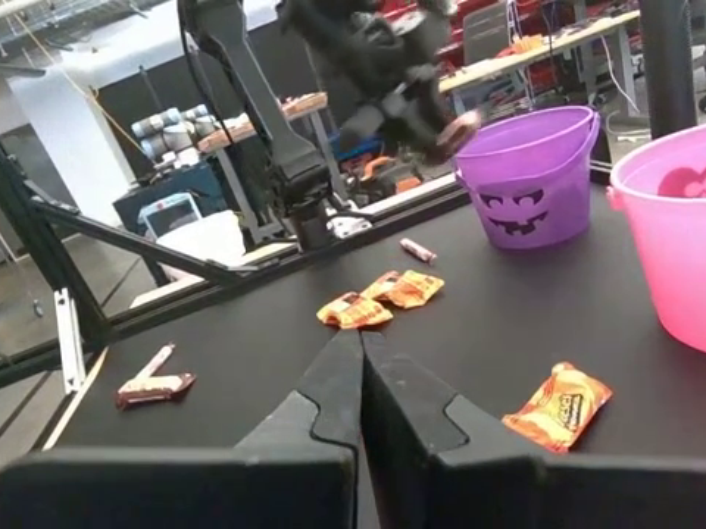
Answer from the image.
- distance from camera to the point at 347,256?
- 27.5 inches
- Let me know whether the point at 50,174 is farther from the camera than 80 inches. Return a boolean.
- true
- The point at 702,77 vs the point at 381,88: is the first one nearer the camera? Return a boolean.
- false
